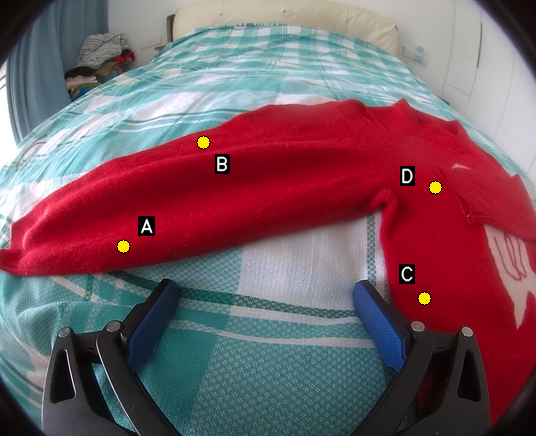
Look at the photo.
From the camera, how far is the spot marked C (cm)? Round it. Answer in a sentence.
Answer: In this image, the depth of the spot marked C is roughly 8 centimeters.
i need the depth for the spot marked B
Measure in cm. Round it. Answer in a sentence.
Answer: From the viewpoint of this photo, the spot marked B is 14 centimeters away.
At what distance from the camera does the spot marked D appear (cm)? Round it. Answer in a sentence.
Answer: The estimated depth of the spot marked D from the camera is 12 centimeters.
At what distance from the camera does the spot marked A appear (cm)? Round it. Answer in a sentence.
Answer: The camera is separated from the spot marked A by 9 centimeters.
